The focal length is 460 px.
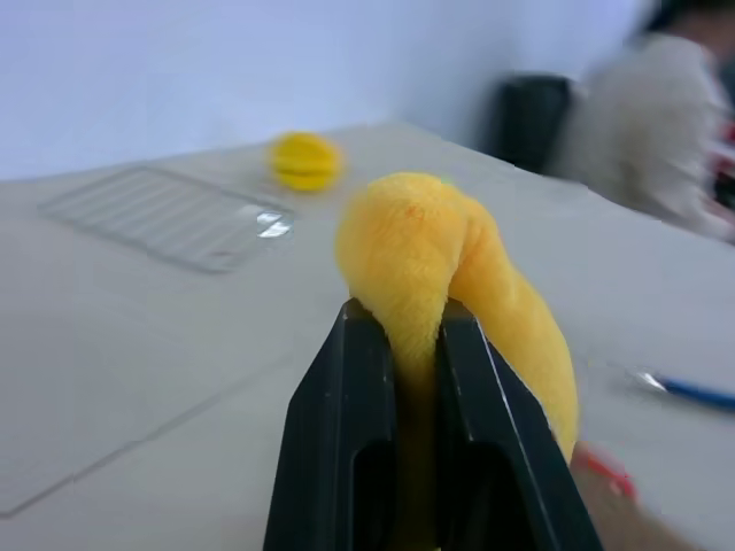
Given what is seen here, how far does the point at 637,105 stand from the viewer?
34.97 inches

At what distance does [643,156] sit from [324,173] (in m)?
0.715

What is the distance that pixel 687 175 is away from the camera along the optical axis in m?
0.857

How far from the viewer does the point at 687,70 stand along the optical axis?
2.790ft

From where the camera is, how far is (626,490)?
0.241 m

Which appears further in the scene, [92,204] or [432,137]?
[432,137]

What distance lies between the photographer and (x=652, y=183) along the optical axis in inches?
34.92

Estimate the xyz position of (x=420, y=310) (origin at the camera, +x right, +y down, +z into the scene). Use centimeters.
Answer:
(0.9, 0.5, 7.2)

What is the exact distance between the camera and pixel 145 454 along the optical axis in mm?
233

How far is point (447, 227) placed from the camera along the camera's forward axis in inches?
3.39

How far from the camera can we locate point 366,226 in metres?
0.086

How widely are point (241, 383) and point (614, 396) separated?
9.84 inches

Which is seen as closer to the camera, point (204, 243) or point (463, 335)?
point (463, 335)

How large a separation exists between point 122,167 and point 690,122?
3.166 feet

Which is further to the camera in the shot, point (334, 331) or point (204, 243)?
point (204, 243)

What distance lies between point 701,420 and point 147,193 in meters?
0.515

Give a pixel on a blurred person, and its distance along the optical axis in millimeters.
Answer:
(655,127), 870 millimeters

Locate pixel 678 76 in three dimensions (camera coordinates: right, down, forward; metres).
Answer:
(0.595, -0.386, 0.853)
